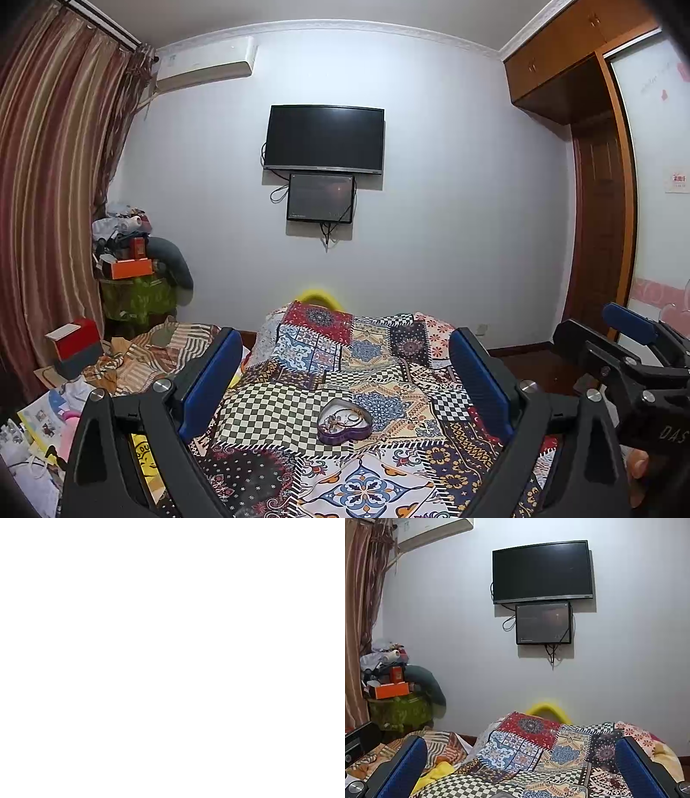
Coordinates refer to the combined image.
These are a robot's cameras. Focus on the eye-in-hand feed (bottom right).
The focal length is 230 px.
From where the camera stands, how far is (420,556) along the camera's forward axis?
197.9 centimetres

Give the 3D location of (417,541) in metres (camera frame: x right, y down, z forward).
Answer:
(-0.987, -1.180, 1.936)

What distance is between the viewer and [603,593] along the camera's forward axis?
1505mm

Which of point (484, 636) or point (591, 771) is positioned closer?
point (591, 771)

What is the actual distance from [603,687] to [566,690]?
273 mm

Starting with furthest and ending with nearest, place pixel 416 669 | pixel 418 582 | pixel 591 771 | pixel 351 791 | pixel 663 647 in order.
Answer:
1. pixel 418 582
2. pixel 416 669
3. pixel 663 647
4. pixel 591 771
5. pixel 351 791

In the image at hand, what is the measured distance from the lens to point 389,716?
1.592 meters

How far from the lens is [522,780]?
60.2cm

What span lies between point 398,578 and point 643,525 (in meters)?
2.318

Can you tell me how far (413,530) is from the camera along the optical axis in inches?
72.64

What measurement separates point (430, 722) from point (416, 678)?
0.476 m

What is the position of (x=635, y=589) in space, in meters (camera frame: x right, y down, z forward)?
(0.831, -0.497, 1.432)

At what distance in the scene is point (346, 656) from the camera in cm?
160.7

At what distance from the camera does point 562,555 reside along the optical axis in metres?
1.504

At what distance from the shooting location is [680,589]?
131.5cm

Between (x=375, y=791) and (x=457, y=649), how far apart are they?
188.1 cm

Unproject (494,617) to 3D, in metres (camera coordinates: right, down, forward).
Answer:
(-0.176, -0.319, 1.767)

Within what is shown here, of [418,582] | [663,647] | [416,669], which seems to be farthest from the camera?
[418,582]

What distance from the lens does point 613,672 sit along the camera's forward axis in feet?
4.999

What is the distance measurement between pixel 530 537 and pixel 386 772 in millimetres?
1861

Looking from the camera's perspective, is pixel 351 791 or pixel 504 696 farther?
pixel 504 696

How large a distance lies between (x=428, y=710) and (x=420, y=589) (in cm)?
112.5

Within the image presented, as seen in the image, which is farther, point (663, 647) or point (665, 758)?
point (663, 647)
